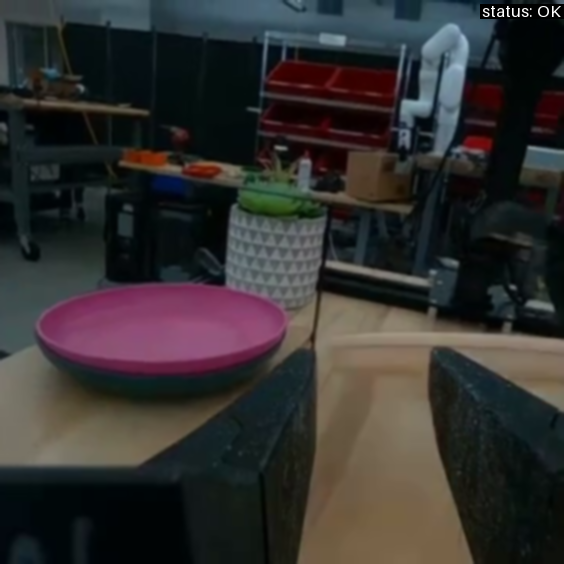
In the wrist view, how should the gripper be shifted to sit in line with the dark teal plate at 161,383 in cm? Left by 13.4 centimetres, down by 13.1 centimetres.
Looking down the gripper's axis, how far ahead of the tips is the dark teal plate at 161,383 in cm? About 21.6 centimetres.
